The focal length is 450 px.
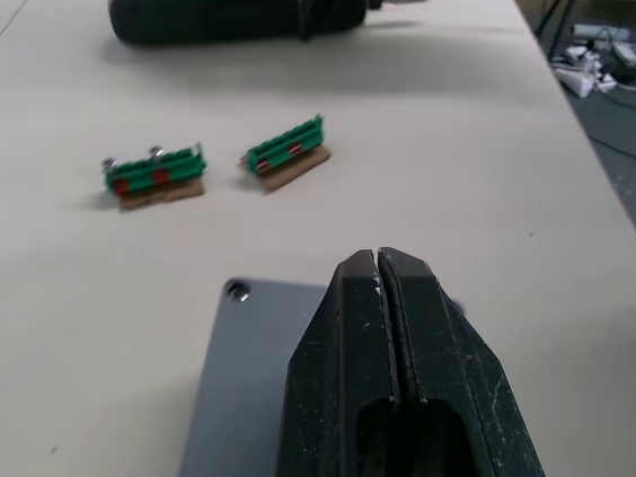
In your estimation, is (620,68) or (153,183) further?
(620,68)

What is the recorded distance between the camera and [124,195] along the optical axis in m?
0.212

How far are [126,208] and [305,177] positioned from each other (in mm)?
86

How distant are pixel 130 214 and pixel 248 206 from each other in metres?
0.054

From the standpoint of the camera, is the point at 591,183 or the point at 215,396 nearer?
the point at 215,396

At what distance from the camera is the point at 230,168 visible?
0.229m

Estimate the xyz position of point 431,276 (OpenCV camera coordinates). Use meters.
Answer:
(0.019, 0.007, 0.075)

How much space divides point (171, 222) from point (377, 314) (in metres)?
0.159

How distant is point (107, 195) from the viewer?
8.46 inches

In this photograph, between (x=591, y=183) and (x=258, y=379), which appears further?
(x=591, y=183)

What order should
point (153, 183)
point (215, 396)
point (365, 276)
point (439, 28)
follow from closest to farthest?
point (365, 276) → point (215, 396) → point (153, 183) → point (439, 28)

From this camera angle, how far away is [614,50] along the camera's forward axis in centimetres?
136.1

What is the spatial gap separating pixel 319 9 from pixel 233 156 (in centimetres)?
11.3

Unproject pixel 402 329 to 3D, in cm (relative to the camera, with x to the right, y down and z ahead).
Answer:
(1.2, 1.4, 6.6)

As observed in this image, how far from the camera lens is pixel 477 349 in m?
0.064

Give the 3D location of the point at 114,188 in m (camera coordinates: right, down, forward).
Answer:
(-0.093, -0.023, 0.205)

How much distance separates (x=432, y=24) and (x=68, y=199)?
0.271 m

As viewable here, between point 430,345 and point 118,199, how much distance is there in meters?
0.190

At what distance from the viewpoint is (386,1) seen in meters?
0.332

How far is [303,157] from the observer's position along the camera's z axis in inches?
9.03

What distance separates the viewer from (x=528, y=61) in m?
0.303

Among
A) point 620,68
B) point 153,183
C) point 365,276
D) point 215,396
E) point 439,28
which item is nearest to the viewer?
point 365,276

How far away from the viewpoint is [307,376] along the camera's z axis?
63 mm
